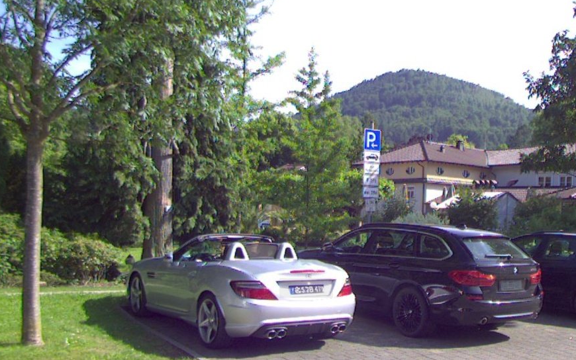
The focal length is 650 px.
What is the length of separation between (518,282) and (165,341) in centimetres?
464

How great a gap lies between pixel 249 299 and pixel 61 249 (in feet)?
36.1

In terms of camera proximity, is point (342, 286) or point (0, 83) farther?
point (342, 286)

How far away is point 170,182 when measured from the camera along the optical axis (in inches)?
887

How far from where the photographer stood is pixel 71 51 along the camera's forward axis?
6.52 m

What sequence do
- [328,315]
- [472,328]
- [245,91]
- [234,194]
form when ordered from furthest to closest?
1. [245,91]
2. [234,194]
3. [472,328]
4. [328,315]

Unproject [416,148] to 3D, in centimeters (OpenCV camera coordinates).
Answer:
(1507, -354, 7592)

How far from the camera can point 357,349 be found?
7.66 metres

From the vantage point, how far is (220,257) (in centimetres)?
791

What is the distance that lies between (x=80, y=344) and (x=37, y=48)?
293 centimetres

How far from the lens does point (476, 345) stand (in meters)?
7.89

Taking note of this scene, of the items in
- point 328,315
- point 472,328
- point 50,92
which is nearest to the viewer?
point 328,315

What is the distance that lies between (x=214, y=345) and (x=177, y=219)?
13273 mm

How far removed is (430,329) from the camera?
8.88 meters

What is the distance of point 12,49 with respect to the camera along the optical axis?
707 centimetres

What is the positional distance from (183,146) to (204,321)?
13.6 metres

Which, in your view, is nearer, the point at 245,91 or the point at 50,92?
the point at 50,92

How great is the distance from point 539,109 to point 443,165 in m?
63.5

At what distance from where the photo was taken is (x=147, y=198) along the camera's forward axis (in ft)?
66.4

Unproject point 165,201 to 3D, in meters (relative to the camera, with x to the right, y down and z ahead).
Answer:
(-3.69, 0.66, 20.28)

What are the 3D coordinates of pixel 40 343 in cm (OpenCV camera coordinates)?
(-256, 164, 693)

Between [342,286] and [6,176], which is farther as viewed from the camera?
[6,176]

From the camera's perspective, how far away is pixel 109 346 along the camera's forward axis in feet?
23.8
